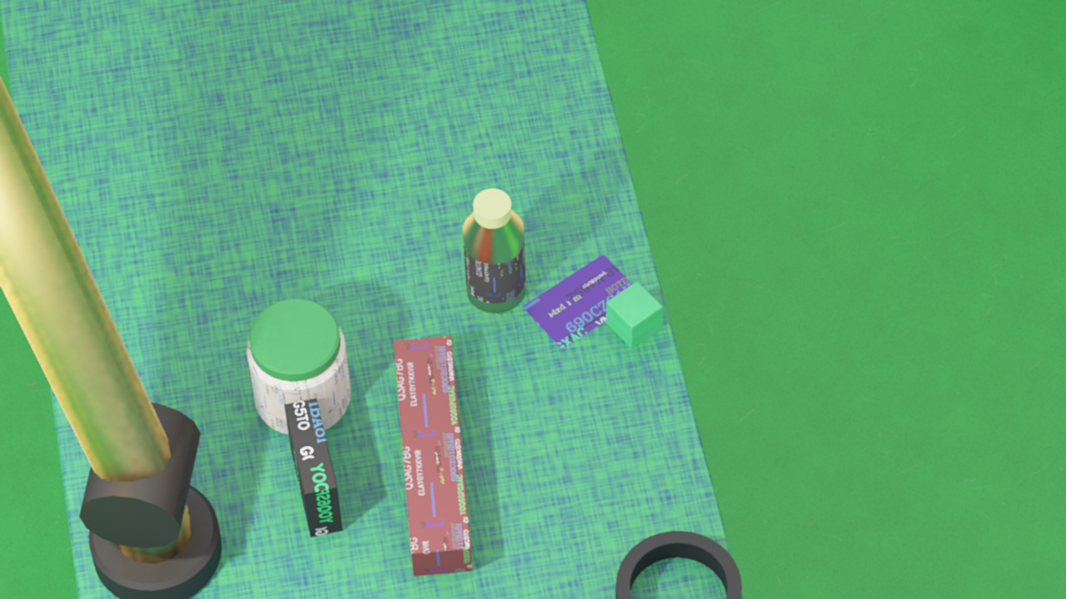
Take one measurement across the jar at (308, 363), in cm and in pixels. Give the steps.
Actual size ≈ 7.7 cm
Endpoints: (250, 371), (347, 359)
Apparent size = √((347 - 250)² + (371 - 359)²) = 98 px
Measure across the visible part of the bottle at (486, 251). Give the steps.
Actual size ≈ 4.9 cm
Endpoints: (464, 252), (524, 250)
Apparent size = √((524 - 464)² + (252 - 250)²) = 60 px
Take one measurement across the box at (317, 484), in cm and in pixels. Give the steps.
Actual size ≈ 10.7 cm
Endpoints: (299, 402), (328, 533)
Apparent size = √((328 - 299)² + (533 - 402)²) = 134 px
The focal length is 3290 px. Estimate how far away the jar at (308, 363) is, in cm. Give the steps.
Distance = focal length × actual size / apparent size = 3290 × 7.7 / 98 = 258.5 cm
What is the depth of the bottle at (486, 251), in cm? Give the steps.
Distance = focal length × actual size / apparent size = 3290 × 4.9 / 60 = 268.7 cm
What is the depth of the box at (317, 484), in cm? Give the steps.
Distance = focal length × actual size / apparent size = 3290 × 10.7 / 134 = 262.7 cm
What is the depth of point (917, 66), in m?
3.713
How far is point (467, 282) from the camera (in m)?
2.714
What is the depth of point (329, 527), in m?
2.602
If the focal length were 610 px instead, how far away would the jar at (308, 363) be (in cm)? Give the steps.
Distance = focal length × actual size / apparent size = 610 × 7.7 / 98 = 47.9 cm
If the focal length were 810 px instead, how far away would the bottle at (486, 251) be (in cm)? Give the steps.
Distance = focal length × actual size / apparent size = 810 × 4.9 / 60 = 66.2 cm
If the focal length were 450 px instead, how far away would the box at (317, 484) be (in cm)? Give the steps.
Distance = focal length × actual size / apparent size = 450 × 10.7 / 134 = 35.9 cm
